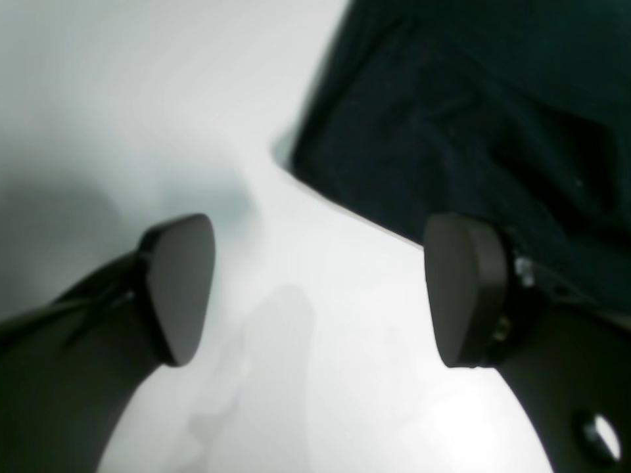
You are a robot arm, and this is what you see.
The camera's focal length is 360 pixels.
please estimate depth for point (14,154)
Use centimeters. About 19 cm
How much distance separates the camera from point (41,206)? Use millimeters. About 186 mm
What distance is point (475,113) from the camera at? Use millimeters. About 232 mm
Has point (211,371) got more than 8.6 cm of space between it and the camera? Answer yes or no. Yes
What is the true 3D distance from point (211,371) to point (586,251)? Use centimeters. About 24 cm
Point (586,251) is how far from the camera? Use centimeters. About 22 cm
